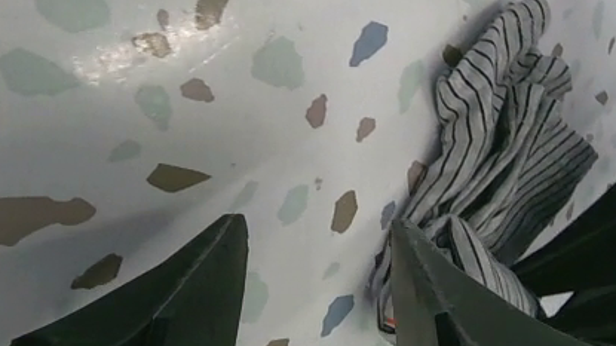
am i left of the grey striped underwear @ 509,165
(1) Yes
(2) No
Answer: 1
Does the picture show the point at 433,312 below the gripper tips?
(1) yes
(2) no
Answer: 1
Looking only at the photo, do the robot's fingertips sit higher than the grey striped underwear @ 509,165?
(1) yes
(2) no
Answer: 2
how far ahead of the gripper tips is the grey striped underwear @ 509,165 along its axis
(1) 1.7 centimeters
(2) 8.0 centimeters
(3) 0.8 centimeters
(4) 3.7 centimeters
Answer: 2
